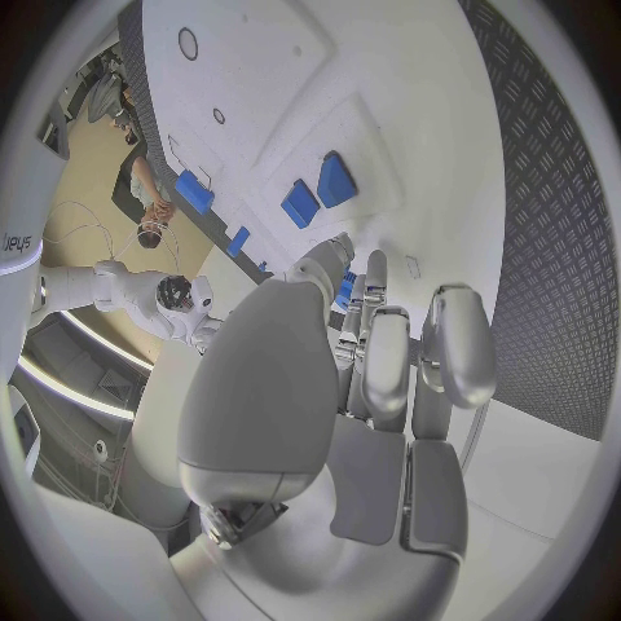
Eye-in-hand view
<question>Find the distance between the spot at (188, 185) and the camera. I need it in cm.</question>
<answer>19.6 cm.</answer>
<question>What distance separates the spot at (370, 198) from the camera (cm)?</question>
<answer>8.9 cm.</answer>
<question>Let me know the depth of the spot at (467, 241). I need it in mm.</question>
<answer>73 mm.</answer>
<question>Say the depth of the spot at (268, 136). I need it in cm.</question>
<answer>9.1 cm.</answer>
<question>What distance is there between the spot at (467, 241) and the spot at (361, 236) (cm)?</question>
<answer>7.5 cm.</answer>
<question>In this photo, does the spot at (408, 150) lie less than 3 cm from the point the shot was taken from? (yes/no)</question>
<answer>No.</answer>
